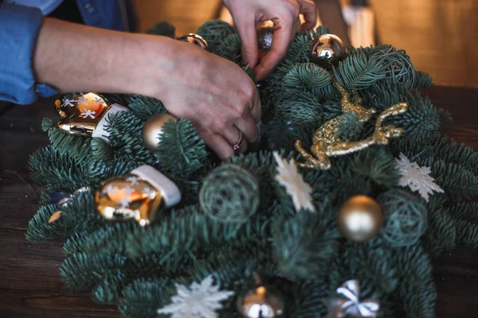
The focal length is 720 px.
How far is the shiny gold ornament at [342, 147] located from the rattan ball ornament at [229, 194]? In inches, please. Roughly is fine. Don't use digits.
five inches
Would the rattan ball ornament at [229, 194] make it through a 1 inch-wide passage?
nope
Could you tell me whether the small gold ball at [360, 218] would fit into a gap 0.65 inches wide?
nope
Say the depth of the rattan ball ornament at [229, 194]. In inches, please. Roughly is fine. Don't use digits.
twenty-four inches
